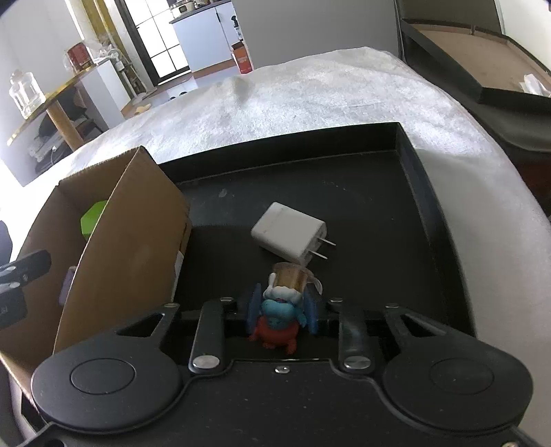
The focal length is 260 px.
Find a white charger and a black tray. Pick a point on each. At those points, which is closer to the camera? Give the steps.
White charger: at (293, 235), depth ≈ 18.4 cm
Black tray: at (360, 179), depth ≈ 22.6 cm
Compare the depths: 18.4 < 22.6
Closer: white charger
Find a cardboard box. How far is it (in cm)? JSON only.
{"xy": [125, 270], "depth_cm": 13.7}
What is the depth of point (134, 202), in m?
0.153
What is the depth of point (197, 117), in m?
0.445
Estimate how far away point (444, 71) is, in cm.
36.3
